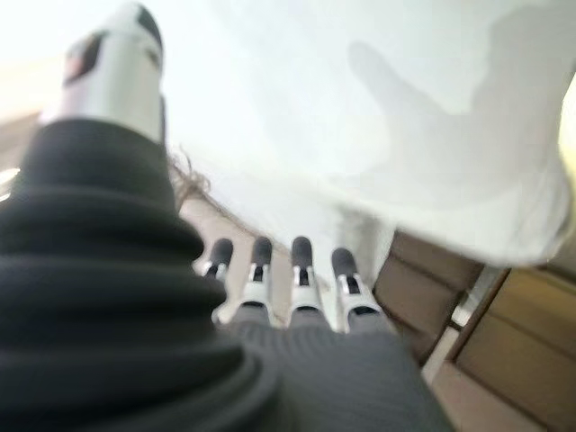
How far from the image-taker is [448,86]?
25.0 centimetres

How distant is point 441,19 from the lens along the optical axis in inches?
8.68

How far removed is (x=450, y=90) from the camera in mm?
251

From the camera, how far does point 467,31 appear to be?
0.218 m

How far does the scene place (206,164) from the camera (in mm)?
670

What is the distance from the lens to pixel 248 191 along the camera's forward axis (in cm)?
60.1

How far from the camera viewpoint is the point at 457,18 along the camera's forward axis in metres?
0.216

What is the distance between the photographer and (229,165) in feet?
1.934

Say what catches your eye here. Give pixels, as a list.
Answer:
- hanging cloth (360,108)
